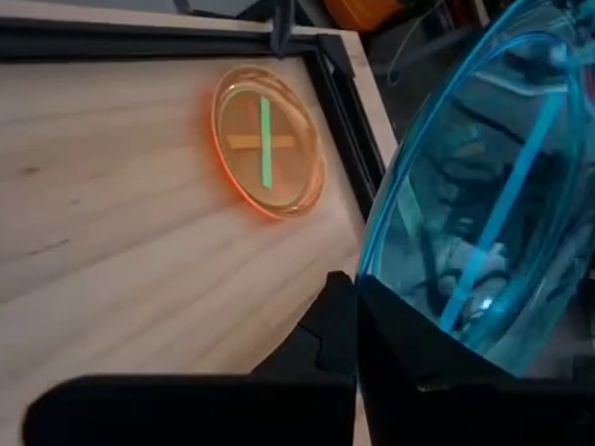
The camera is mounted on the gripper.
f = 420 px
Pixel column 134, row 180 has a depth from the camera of 0.307 meters.
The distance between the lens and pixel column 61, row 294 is 0.255 meters.
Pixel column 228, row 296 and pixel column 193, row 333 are 0.045 meters apart.
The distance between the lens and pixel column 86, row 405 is 0.035 meters.
